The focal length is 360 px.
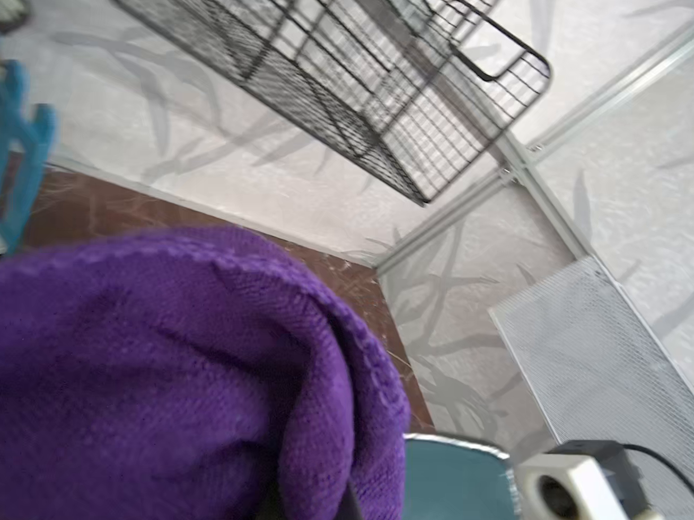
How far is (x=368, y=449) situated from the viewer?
0.270ft

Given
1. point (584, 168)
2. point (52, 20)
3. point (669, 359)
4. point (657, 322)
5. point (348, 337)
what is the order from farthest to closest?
point (584, 168), point (657, 322), point (669, 359), point (52, 20), point (348, 337)

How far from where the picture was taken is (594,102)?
721 mm

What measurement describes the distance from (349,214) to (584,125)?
464 mm

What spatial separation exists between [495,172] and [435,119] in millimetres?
238

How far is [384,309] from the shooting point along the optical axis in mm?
837

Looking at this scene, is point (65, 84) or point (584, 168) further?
point (584, 168)

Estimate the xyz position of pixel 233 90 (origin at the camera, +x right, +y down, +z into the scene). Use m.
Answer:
(-0.152, -0.208, 0.462)

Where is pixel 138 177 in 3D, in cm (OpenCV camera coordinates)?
(-30.7, -11.3, 49.4)

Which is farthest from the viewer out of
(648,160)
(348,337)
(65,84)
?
(648,160)

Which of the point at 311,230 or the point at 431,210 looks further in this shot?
the point at 431,210

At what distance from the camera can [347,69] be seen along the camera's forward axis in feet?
1.45

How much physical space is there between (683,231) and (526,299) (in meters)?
0.24

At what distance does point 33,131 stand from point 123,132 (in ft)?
0.71

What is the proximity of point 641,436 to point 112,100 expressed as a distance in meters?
0.88

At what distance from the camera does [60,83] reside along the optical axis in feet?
1.23

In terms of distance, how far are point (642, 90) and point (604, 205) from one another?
195mm

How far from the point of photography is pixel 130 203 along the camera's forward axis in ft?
1.49

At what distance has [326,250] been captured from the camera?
776mm

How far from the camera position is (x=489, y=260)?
0.81m

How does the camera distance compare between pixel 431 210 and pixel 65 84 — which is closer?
pixel 65 84

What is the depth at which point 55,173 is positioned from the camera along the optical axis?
1.296 ft

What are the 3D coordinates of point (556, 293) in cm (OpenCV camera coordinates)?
(35.7, 5.6, 66.0)
